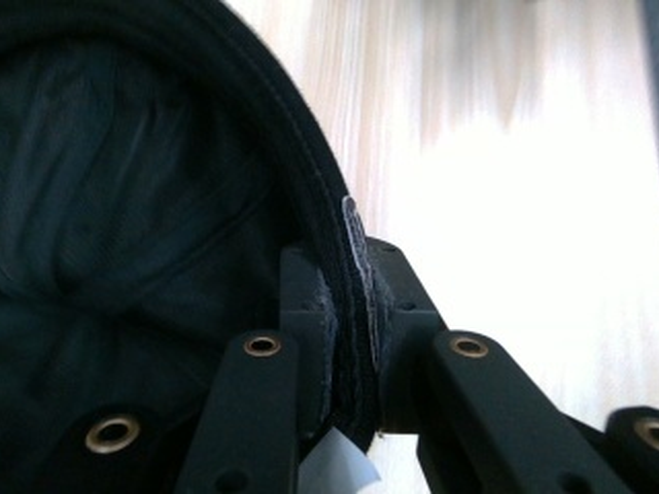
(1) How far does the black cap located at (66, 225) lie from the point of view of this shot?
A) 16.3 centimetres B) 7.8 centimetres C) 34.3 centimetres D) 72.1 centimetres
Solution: A
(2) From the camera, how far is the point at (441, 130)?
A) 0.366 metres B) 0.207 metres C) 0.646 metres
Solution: B
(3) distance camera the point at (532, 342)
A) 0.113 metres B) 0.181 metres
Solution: B
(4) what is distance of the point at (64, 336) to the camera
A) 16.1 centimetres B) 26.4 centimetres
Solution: A
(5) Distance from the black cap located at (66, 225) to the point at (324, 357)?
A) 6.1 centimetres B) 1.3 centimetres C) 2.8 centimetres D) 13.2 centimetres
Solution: D
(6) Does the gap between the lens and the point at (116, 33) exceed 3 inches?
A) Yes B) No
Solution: A
